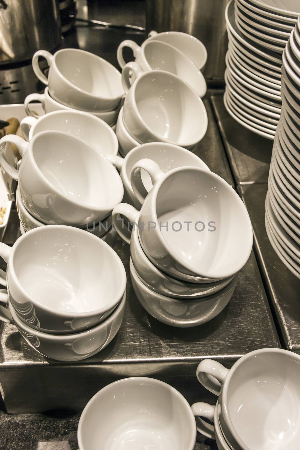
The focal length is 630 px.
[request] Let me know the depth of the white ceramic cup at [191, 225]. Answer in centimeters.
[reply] 59.4 centimeters
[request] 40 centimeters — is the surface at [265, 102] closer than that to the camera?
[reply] nope
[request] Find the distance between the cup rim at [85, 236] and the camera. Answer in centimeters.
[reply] 54.7 centimeters
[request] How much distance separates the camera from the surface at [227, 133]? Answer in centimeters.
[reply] 77.4 centimeters
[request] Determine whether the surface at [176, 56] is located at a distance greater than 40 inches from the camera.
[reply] nope
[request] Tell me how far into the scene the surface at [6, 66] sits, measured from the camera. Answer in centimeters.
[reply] 79.7 centimeters
